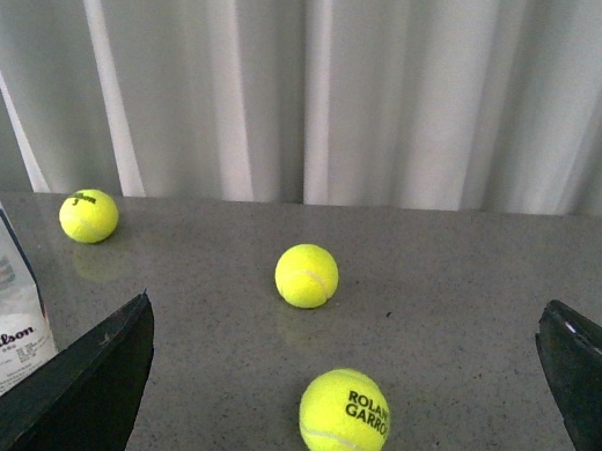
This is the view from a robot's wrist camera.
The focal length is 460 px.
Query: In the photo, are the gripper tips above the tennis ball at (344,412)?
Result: yes
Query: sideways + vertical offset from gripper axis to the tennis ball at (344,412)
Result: right 2.2 centimeters and down 21.7 centimeters
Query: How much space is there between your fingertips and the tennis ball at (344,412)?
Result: about 25.4 centimeters
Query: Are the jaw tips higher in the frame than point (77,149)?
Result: no
